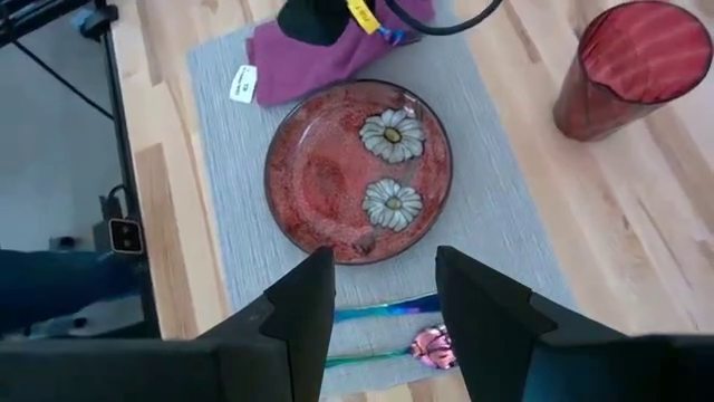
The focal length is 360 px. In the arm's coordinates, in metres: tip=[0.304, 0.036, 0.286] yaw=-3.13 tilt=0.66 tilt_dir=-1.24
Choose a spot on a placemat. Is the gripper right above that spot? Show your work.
Placemat: pixel (489, 225)
Spot straight below the gripper: (428, 289)
Gap right in the image ≈ 0.067 m
Gap up in the image ≈ 0.066 m
Image right, in the arm's axes = (cos(yaw), sin(yaw)) = (cos(-3.13), sin(-3.13)) = (-1.000, -0.012)
Image up, in the arm's axes = (-sin(yaw), cos(yaw)) = (0.012, -1.000)
Move = gap right × image right + gap up × image up = 0.067 × (-1.000, -0.012) + 0.066 × (0.012, -1.000) = (-0.066, -0.067) m
Goal = tip + move = (0.304, 0.036) + (-0.066, -0.067) = (0.238, -0.031) m
Length of the move = √((-0.066)² + (-0.067)²) = 0.094 m
Lined up (within 0.02 m)? 0.094 ≥ 0.02, so no
